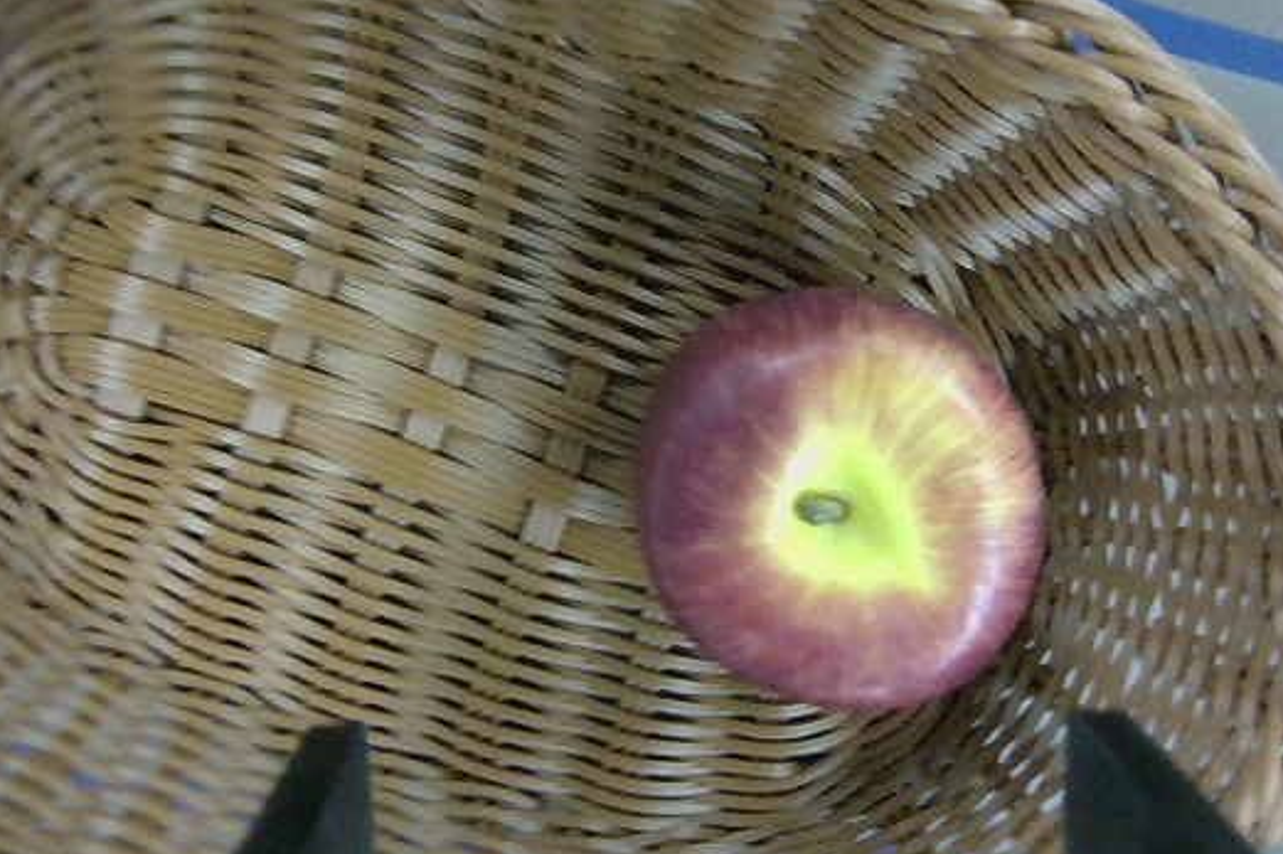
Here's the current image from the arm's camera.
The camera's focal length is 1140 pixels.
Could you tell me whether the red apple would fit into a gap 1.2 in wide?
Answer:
no
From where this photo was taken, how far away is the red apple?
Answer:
The depth is 7.7 in.
